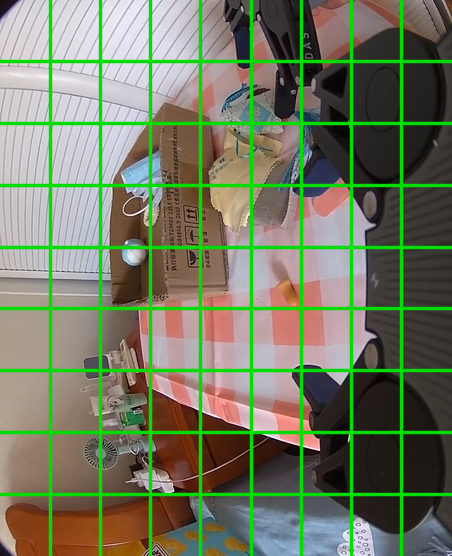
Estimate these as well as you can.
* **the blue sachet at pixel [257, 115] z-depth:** 219 mm
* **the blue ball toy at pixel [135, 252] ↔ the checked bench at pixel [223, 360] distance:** 233 mm
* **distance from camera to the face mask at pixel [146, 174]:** 331 mm
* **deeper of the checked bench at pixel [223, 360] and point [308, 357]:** the checked bench at pixel [223, 360]
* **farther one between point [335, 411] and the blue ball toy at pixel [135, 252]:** the blue ball toy at pixel [135, 252]
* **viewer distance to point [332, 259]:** 194 mm
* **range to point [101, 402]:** 547 mm
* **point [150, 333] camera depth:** 451 mm
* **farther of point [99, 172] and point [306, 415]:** point [99, 172]
